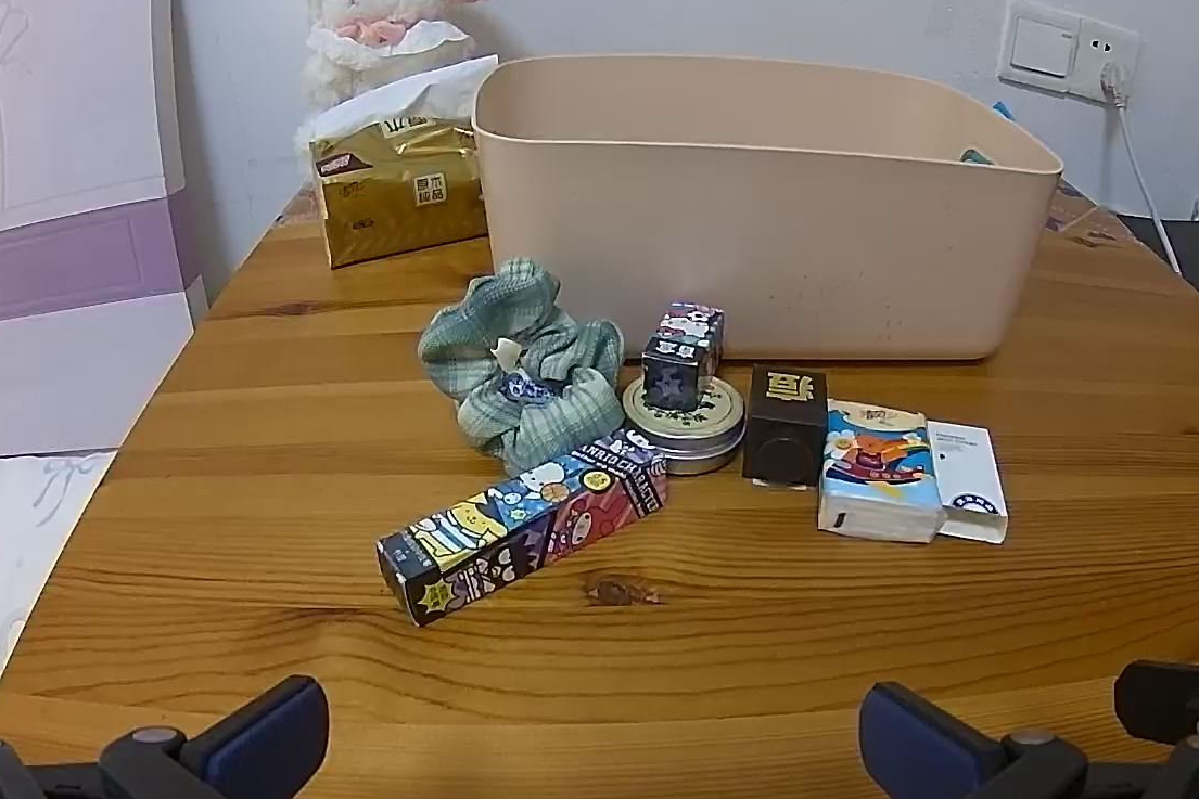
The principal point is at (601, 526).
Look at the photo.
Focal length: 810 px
(1) Give the green scrunchie's coordinates in the camera frame, in meters, with axes x right, y up, z backward.
Solution: [-0.015, 0.036, -0.328]
